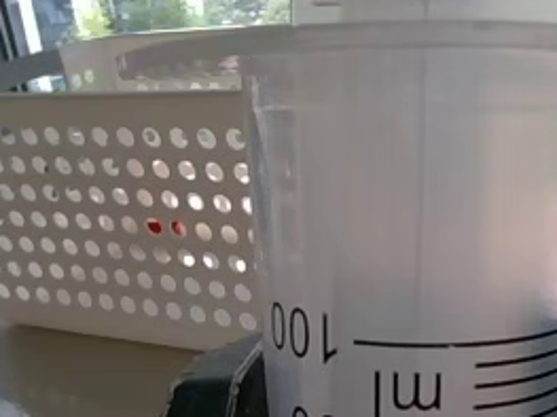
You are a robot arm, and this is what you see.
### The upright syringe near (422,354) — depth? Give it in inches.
Close to 3 inches.

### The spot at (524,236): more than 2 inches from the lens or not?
yes

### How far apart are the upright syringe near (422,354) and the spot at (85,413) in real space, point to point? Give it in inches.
It's about 12 inches.

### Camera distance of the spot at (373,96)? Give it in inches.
I'd say 3 inches.

